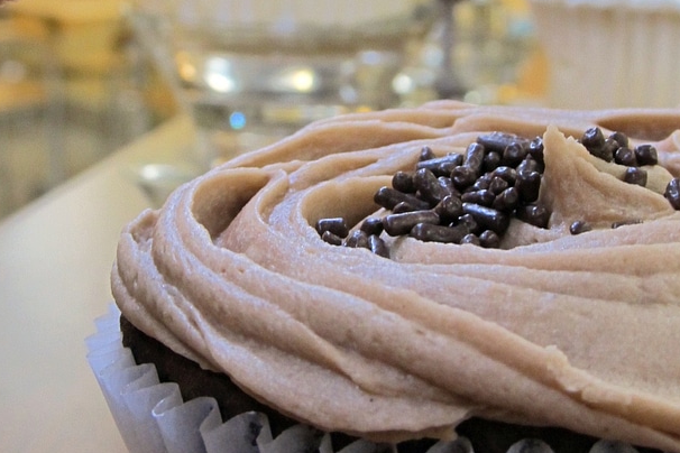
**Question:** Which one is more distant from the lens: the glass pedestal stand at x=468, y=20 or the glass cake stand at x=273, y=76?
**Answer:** The glass pedestal stand.

